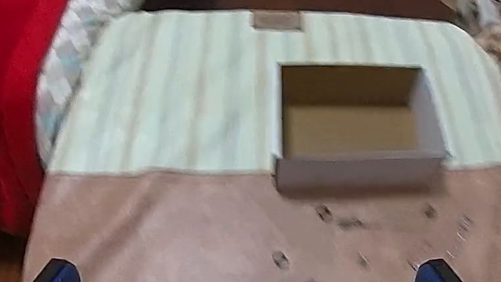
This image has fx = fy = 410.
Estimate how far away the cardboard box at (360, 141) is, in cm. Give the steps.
True size ≈ 14.2 cm
Edges: (360, 65), (360, 190)
Size in the image = 190 - 65 = 125 px
Depth = focal length × true size / size in the image = 410 × 14.2 / 125 = 46.6 cm
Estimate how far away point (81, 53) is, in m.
0.548
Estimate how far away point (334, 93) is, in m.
0.478
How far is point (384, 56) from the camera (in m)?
0.535
